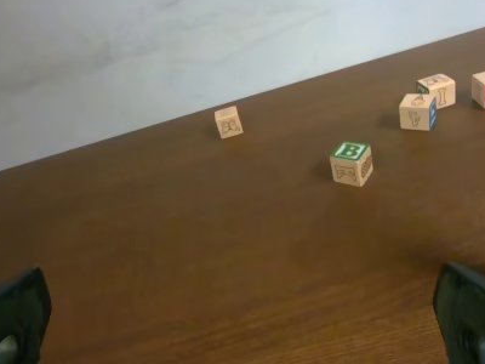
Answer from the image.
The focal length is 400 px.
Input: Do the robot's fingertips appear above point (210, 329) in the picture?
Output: Yes.
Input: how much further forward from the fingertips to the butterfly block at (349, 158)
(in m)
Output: Roughly 0.258 m ahead of the tips.
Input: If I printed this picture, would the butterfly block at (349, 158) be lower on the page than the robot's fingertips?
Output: No.
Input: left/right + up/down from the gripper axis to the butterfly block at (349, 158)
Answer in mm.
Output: It's 99 mm to the right and 101 mm down.
